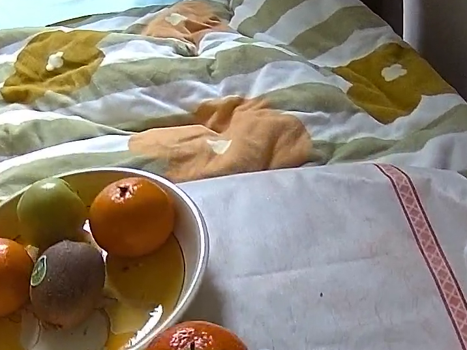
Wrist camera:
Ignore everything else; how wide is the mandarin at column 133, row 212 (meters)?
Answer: Somewhere near 0.062 meters.
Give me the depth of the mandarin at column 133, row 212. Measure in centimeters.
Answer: Somewhere near 33.9 centimeters.
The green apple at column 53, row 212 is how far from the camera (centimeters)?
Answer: I'd estimate 35.7 centimeters.
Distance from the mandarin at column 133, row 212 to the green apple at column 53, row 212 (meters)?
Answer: They're about 0.066 meters apart.
